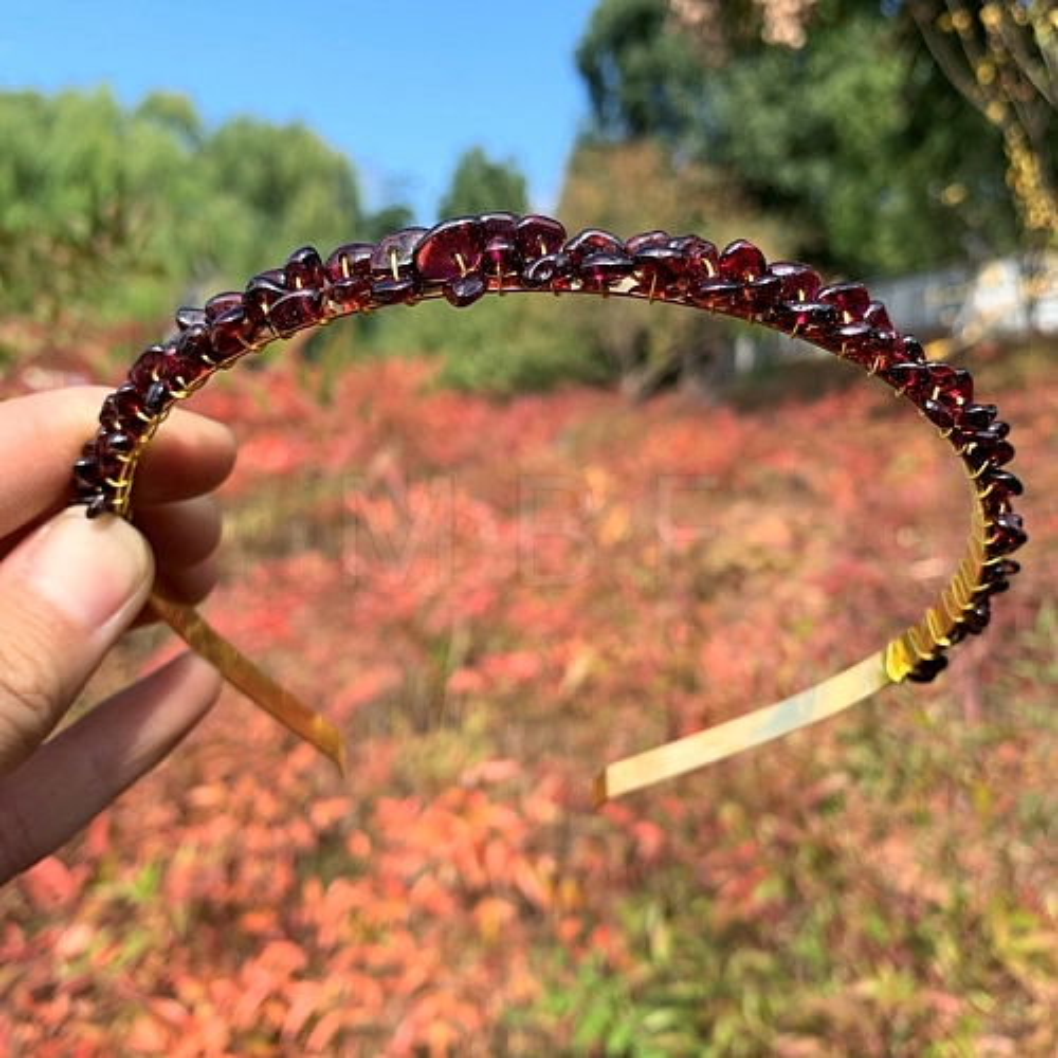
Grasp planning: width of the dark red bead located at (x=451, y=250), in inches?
approx. 0.3 in
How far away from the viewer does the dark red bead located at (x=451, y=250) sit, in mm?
approx. 173 mm
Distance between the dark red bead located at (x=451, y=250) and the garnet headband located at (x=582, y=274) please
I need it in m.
approx. 0.018 m
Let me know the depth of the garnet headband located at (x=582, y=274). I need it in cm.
approx. 17.5 cm
